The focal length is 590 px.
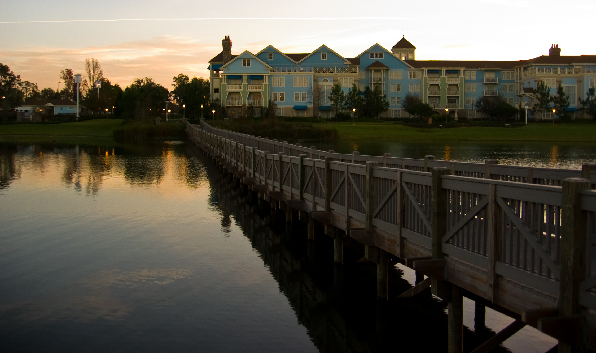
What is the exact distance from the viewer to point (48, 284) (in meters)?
11.8

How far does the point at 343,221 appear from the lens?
12.0 meters

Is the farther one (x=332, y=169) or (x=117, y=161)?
(x=117, y=161)

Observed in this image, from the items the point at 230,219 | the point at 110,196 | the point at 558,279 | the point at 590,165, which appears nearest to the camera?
the point at 558,279

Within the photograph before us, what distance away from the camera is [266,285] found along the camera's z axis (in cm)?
1214

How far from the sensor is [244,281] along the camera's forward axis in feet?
40.1

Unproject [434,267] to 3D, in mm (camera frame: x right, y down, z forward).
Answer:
(1851, 1228, 7934)

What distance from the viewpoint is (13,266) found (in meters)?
13.1

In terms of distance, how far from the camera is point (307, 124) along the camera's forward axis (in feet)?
247

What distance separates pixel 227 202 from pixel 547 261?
17.9 metres

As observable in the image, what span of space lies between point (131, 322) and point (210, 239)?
664 cm

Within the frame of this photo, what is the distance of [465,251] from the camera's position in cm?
759

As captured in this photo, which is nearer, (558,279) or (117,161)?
(558,279)

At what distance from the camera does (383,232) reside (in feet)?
33.1

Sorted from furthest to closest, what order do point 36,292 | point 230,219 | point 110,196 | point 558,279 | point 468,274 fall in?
point 110,196, point 230,219, point 36,292, point 468,274, point 558,279

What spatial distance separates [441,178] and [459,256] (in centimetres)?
110

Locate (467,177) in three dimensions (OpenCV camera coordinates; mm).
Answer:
(2185, 14, 7551)

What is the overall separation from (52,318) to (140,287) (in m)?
2.03

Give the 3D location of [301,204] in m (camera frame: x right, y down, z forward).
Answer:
(0.08, 0.71, 14.86)

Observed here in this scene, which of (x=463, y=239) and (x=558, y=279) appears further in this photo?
(x=463, y=239)

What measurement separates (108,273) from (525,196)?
910 cm

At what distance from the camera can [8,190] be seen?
25625 millimetres

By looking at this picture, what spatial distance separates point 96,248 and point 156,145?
159 ft
